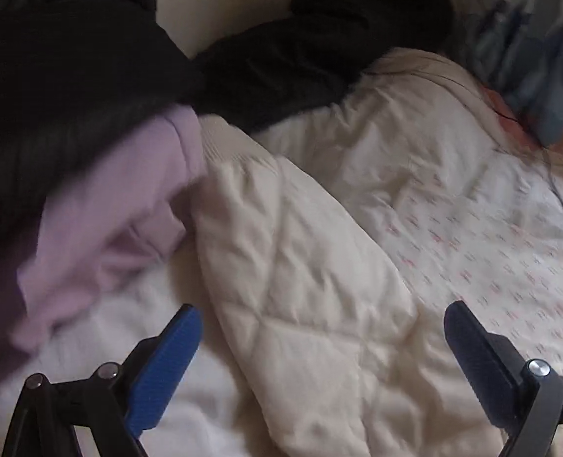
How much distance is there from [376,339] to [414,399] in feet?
0.20

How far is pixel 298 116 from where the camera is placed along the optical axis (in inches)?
16.21

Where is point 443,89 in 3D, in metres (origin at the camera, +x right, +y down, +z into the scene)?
(0.282, -0.251, 0.447)

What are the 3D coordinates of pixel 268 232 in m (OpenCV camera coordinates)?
(-0.009, 0.002, 0.199)

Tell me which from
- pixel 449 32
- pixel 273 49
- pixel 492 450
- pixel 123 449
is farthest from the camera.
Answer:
pixel 449 32

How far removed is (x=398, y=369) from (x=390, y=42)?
51.8 cm

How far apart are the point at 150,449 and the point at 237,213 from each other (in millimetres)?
152

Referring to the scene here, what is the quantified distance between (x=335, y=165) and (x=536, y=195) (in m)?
0.38

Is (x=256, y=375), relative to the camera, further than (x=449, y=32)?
No

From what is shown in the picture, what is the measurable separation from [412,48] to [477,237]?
1.330ft

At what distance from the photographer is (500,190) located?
1.369ft

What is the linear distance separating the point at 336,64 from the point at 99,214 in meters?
0.41

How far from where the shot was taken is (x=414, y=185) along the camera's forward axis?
39.4 cm

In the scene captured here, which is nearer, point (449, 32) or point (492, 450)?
point (492, 450)

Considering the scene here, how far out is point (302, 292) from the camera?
19.3 centimetres

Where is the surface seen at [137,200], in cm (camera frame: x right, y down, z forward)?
(-7.1, -1.3, 13.8)

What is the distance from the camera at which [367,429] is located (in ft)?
0.56

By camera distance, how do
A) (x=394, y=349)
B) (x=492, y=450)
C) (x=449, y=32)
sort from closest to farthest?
1. (x=492, y=450)
2. (x=394, y=349)
3. (x=449, y=32)

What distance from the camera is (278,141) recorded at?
39.3 cm

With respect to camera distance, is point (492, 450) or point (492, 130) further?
point (492, 130)

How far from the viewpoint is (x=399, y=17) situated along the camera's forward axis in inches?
17.99

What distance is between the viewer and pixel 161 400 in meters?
0.08

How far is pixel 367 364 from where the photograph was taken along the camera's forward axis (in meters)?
0.21
